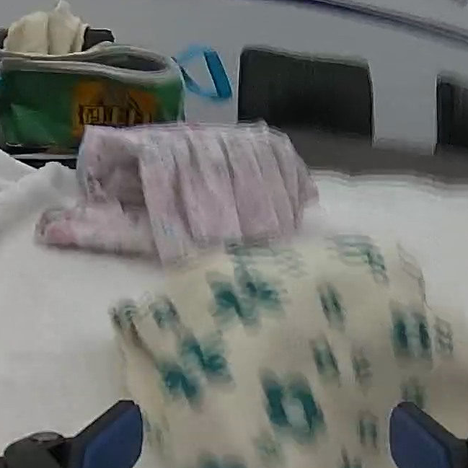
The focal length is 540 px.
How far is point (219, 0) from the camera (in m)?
2.398
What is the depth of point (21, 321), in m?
0.314
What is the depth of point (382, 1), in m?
2.587
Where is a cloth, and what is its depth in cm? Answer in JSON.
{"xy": [166, 190], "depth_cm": 43.0}
